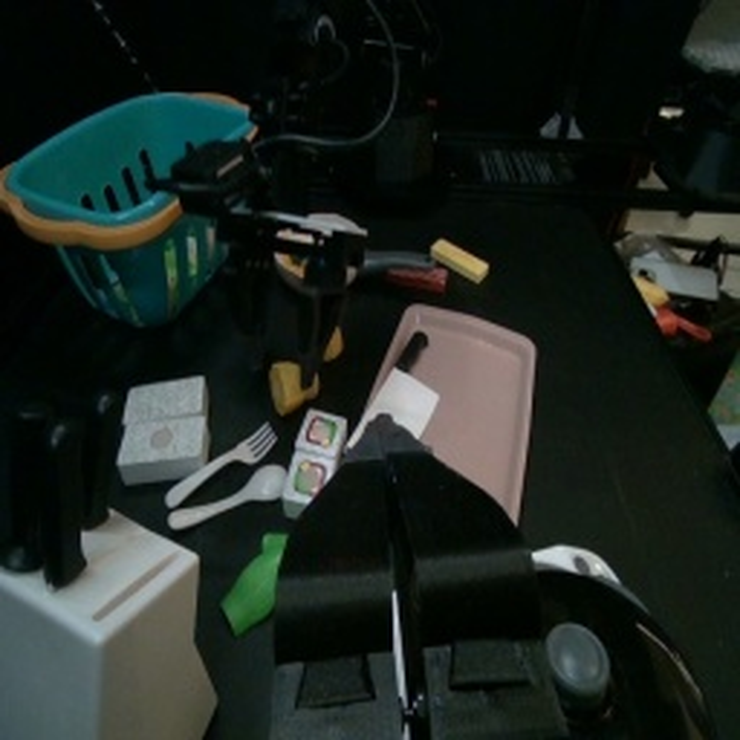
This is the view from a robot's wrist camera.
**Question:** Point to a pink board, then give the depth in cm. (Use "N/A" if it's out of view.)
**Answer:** (x=478, y=406), 47.5 centimetres

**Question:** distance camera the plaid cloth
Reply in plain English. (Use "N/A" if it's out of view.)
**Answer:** N/A

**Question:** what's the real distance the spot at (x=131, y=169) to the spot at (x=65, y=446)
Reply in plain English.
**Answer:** That's roughly 51.6 centimetres.

